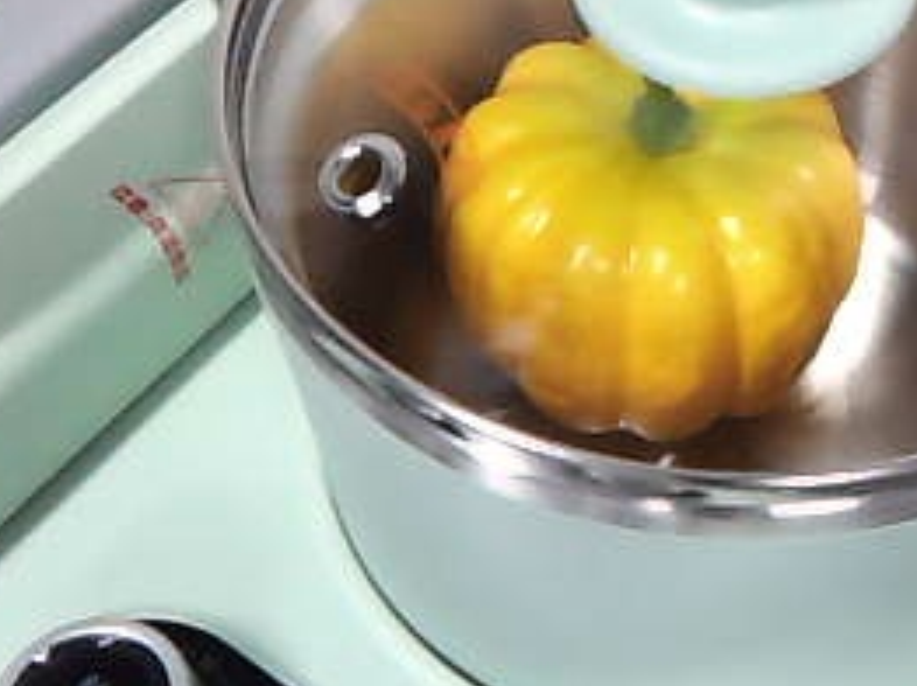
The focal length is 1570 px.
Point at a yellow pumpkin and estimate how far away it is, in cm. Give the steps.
Position in the image: (652, 246)
Edge pixels: (444, 206), (844, 292)
Size in pixels = sqrt((844 - 444)^2 + (292 - 206)^2) = 409 px
True size ≈ 7.4 cm
Depth = focal length * true size / size in pixels = 1570 * 7.4 / 409 = 28.4 cm
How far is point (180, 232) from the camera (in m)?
0.302
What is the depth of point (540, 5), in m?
0.301
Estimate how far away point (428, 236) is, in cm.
29.1
